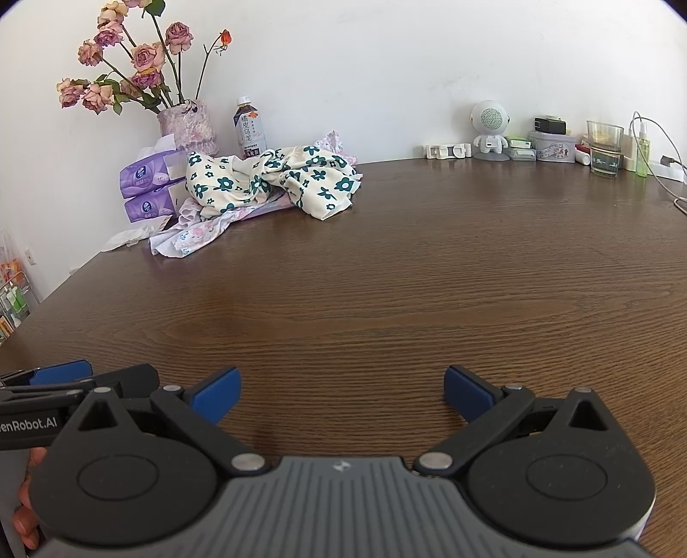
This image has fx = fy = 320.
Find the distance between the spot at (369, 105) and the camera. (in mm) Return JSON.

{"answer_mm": 628}

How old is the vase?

Can't tell from the photo

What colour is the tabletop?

Dark brown

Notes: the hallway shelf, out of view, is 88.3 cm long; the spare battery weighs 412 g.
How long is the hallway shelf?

The hallway shelf is 88.3 cm long.

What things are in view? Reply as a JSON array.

["table", "vase", "flowers", "bottle", "purple packages", "patterned cloth", "white round-headed device", "drinking glass", "cable", "gripper"]

